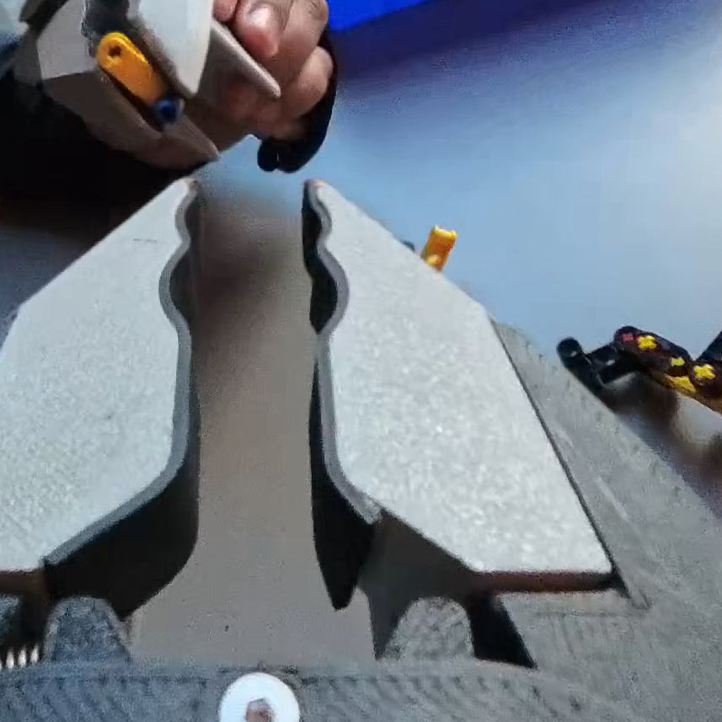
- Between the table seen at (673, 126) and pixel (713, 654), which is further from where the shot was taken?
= table seen at (673, 126)
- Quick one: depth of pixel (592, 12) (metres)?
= 0.350
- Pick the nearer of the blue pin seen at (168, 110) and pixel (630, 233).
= blue pin seen at (168, 110)
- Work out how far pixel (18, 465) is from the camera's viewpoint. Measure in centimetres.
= 7.1
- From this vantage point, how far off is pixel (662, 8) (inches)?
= 13.3
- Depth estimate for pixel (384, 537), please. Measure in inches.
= 2.9
